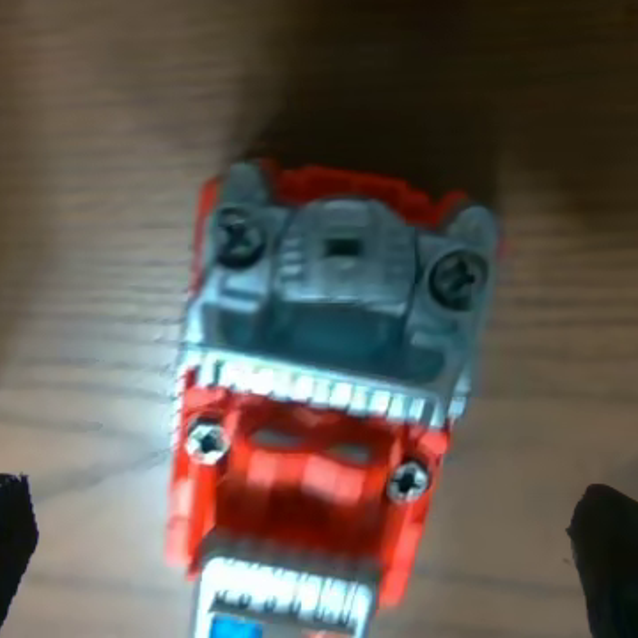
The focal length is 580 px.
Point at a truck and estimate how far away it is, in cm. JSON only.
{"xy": [328, 390], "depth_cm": 10.3}
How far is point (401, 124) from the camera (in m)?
0.147
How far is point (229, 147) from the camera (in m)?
0.154
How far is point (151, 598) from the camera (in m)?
0.205
